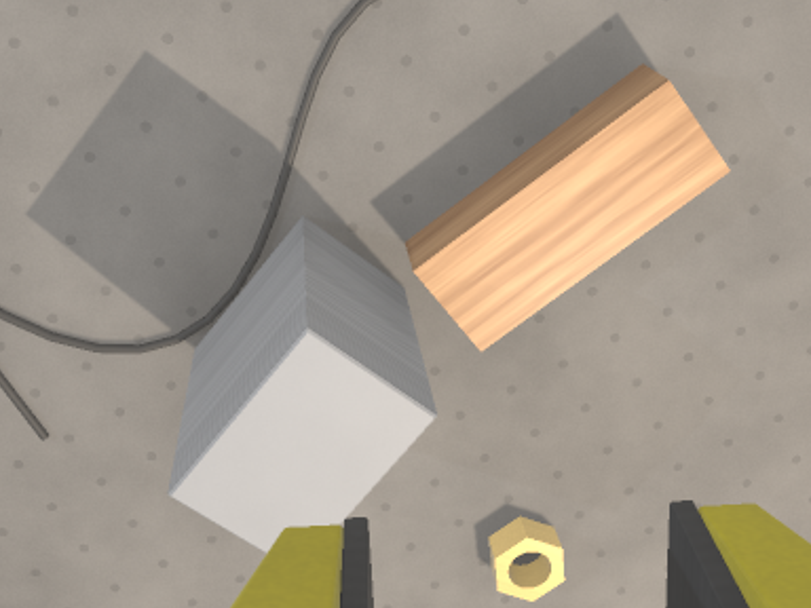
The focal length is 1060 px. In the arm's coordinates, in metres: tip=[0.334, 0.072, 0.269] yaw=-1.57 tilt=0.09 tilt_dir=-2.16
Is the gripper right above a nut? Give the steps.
Nut: at (533, 573)
Where the gripper would land: (354, 54)
Error right in the picture ≈ 0.058 m
Error up in the picture ≈ -0.203 m
Picture right, in the arm's axes = (cos(yaw), sin(yaw)) = (cos(-1.57), sin(-1.57)) = (0.001, -1.000)
Picture up, in the arm's axes = (-sin(yaw), cos(yaw)) = (1.000, 0.001)
Move = error right × picture right + error up × picture up = 0.058 × (0.001, -1.000) + (-0.203) × (1.000, 0.001) = (-0.203, -0.058) m
New position = tip + move = (0.334, 0.072) + (-0.203, -0.058) = (0.131, 0.014) m
Length of the move = √((-0.203)² + (-0.058)²) = 0.211 m
Lined up (within 0.02 m)? 0.211 ≥ 0.02, so no
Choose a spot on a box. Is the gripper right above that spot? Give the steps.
Box: at (300, 393)
Where the gripper would land: (354, 54)
Error right in the picture ≈ -0.023 m
Error up in the picture ≈ -0.071 m
Picture right, in the arm's axes = (cos(yaw), sin(yaw)) = (cos(-1.57), sin(-1.57)) = (0.001, -1.000)
Picture up, in the arm's axes = (-sin(yaw), cos(yaw)) = (1.000, 0.001)
Move = error right × picture right + error up × picture up = -0.023 × (0.001, -1.000) + (-0.071) × (1.000, 0.001) = (-0.071, 0.023) m
New position = tip + move = (0.334, 0.072) + (-0.071, 0.023) = (0.263, 0.095) m
Length of the move = √((-0.071)² + 0.023²) = 0.075 m
Lined up (within 0.02 m)? 0.075 ≥ 0.02, so no
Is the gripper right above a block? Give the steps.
Block: at (564, 205)
Where the gripper would land: (354, 54)
Error right in the picture ≈ 0.063 m
Error up in the picture ≈ -0.047 m
Picture right, in the arm's axes = (cos(yaw), sin(yaw)) = (cos(-1.57), sin(-1.57)) = (0.001, -1.000)
Picture up, in the arm's axes = (-sin(yaw), cos(yaw)) = (1.000, 0.001)
Move = error right × picture right + error up × picture up = 0.063 × (0.001, -1.000) + (-0.047) × (1.000, 0.001) = (-0.047, -0.063) m
New position = tip + move = (0.334, 0.072) + (-0.047, -0.063) = (0.287, 0.009) m
Length of the move = √((-0.047)² + (-0.063)²) = 0.079 m
Lined up (within 0.02 m)? 0.079 ≥ 0.02, so no
